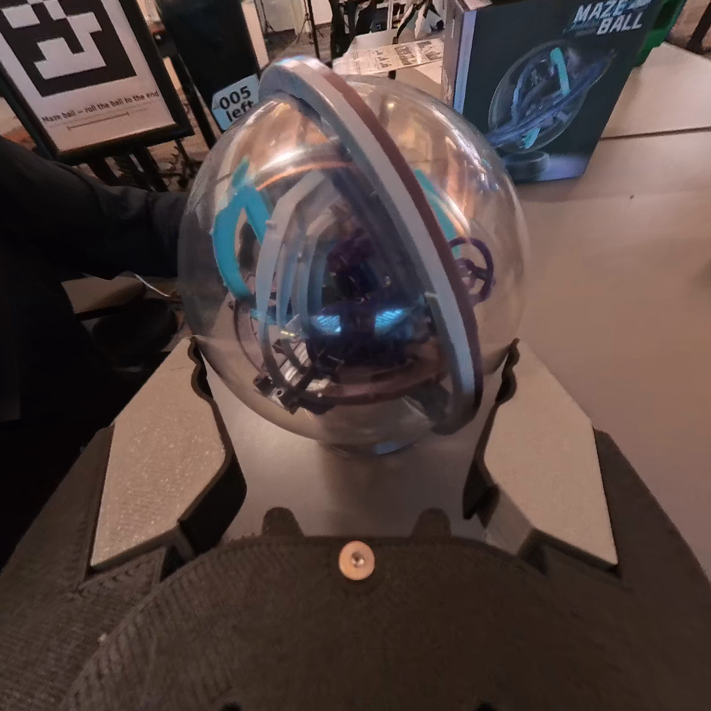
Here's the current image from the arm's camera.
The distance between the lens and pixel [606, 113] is 33.0 cm.
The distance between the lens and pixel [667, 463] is 18.3 cm.
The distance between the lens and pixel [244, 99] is 21.9 cm.
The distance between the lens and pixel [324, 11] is 437.8 cm.
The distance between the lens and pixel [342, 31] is 287.9 cm.
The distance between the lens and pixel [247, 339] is 10.3 cm.
